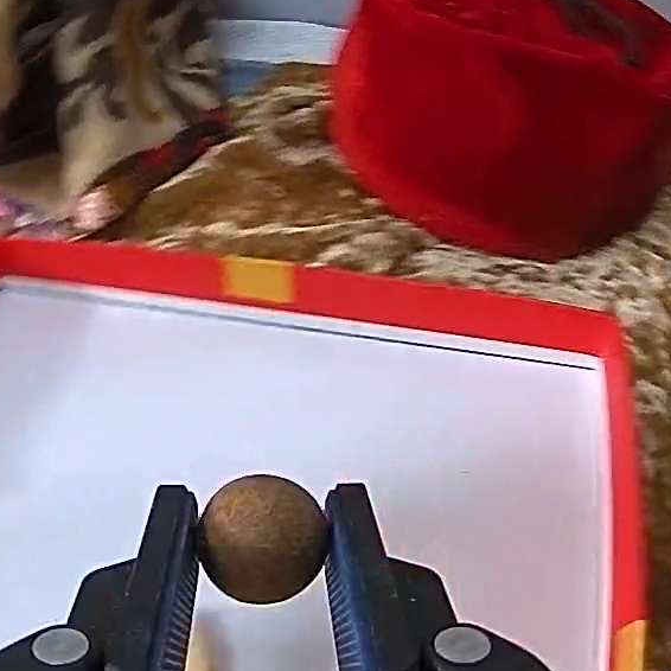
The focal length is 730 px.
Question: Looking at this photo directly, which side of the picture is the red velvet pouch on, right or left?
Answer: right

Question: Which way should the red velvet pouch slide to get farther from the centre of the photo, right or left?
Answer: right

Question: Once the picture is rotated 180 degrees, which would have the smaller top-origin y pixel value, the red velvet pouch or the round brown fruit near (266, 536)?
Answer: the round brown fruit

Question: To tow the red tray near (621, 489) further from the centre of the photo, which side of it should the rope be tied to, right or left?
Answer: right

